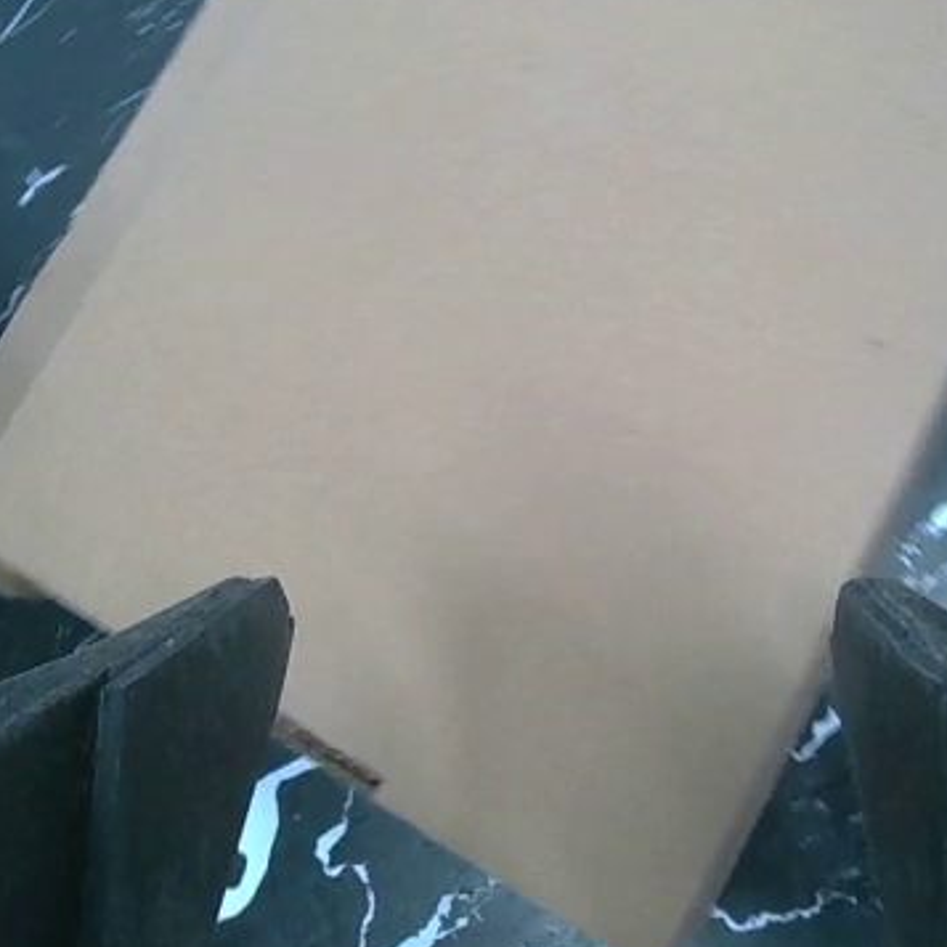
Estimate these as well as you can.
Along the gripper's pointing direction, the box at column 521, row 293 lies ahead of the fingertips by 3.3 in.
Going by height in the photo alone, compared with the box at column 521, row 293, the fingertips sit lower.
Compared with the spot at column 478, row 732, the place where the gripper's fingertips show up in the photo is higher.
